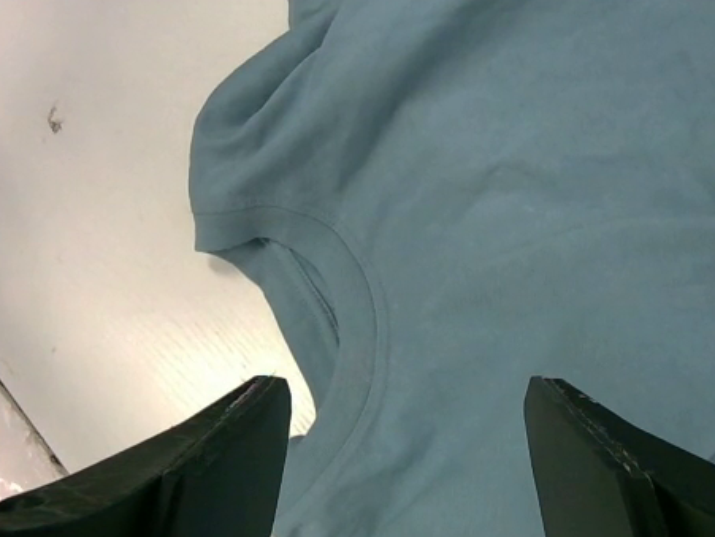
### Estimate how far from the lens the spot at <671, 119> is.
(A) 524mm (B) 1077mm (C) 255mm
C

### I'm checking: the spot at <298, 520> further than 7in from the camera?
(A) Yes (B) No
A

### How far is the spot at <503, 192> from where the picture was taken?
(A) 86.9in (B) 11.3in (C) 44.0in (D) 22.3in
B

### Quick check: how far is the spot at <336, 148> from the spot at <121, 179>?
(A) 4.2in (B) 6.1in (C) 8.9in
B

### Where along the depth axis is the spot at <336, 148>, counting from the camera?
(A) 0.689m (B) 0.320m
B

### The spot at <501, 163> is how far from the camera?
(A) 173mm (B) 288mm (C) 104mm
B

